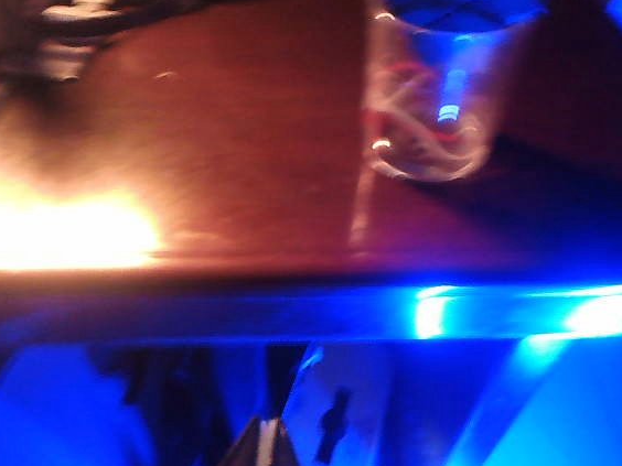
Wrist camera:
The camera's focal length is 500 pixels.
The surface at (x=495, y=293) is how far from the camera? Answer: 247 mm
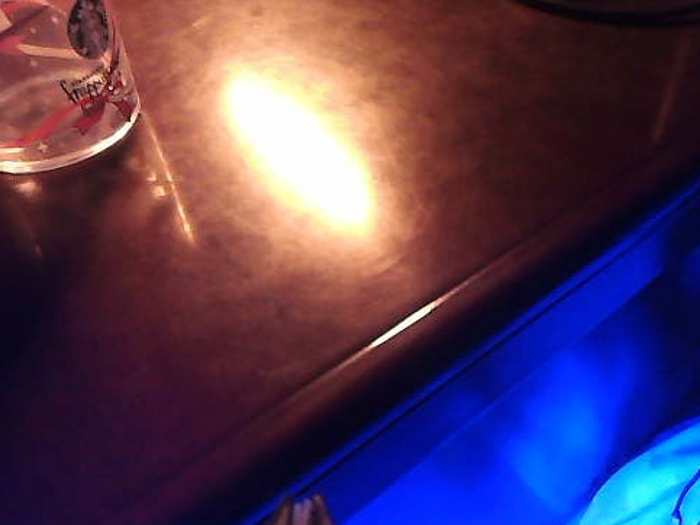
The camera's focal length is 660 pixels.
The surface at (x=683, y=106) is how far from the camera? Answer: 275 mm
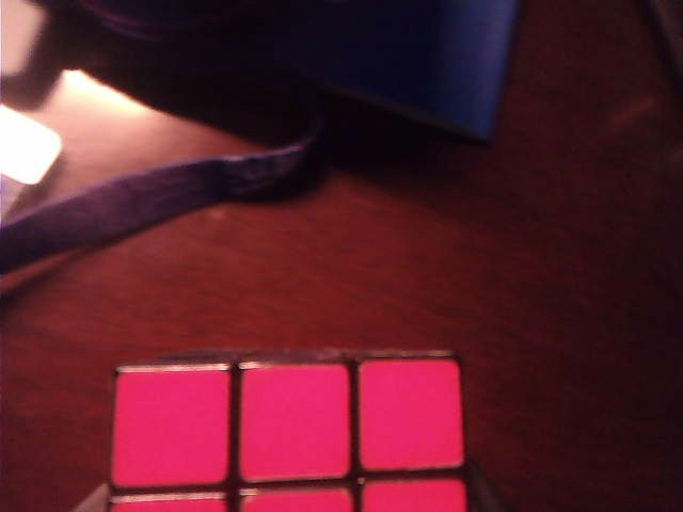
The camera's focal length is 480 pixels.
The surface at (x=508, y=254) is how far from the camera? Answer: 164 mm
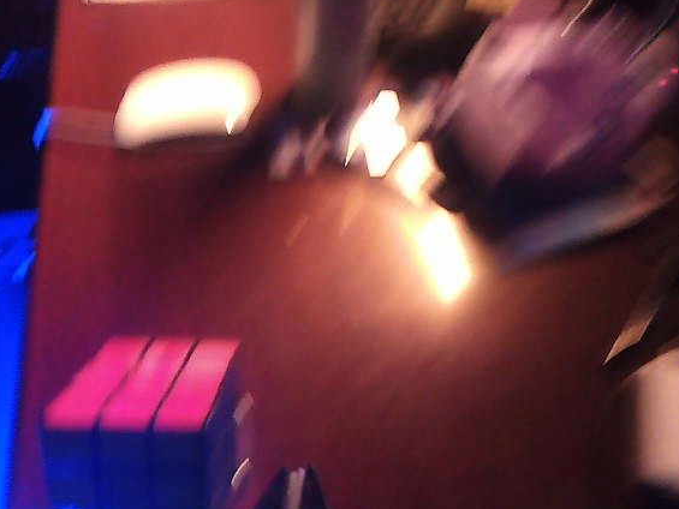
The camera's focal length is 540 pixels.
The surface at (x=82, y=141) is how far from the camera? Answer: 460 mm
